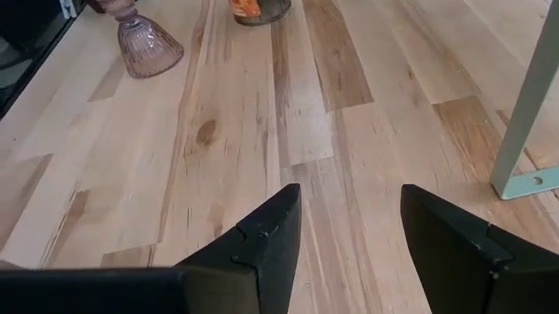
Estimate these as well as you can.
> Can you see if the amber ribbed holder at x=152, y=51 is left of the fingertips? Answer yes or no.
Yes
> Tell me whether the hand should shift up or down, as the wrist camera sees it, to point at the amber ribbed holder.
up
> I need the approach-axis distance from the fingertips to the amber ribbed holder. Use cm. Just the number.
28.2
